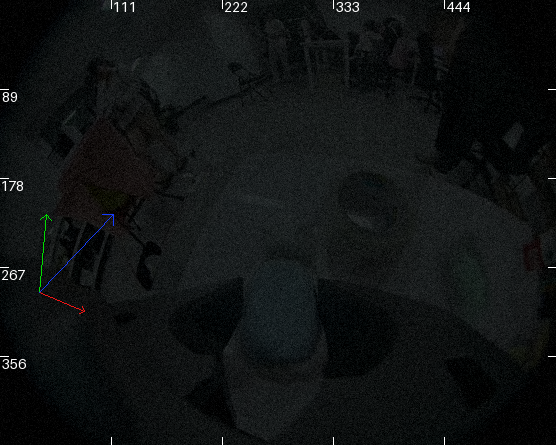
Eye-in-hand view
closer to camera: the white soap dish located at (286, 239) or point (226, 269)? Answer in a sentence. The white soap dish located at (286, 239) is closest.
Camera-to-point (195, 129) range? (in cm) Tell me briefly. About 204.2 cm from the camera.
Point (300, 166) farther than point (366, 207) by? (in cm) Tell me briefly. Approximately 6.3 cm.
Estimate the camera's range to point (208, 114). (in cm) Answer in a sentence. The depth is 234.0 cm.
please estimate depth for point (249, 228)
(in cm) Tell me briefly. Somewhere near 20.4 cm.
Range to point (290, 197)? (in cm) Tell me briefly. Depth: 21.1 cm.
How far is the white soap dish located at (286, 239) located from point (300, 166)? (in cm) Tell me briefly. Somewhere around 16.8 cm.
